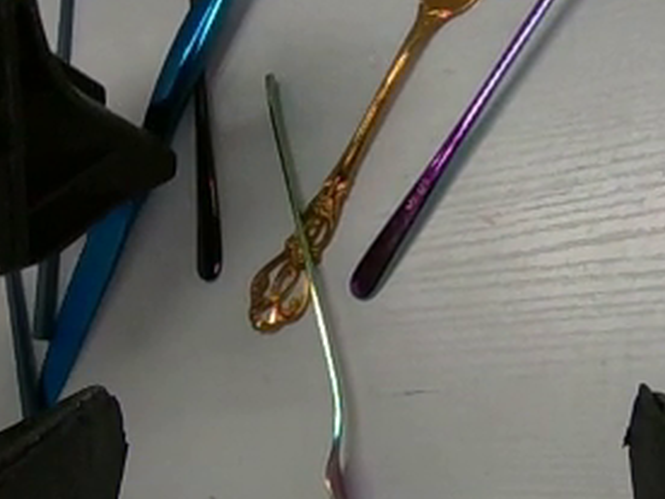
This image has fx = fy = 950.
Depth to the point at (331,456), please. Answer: 34.7 cm from the camera.
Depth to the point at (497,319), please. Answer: 33.1 cm from the camera.
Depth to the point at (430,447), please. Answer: 33.4 cm from the camera.
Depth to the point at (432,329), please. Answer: 34.1 cm from the camera.
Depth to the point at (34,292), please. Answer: 42.9 cm from the camera.
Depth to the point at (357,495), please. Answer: 34.3 cm from the camera.
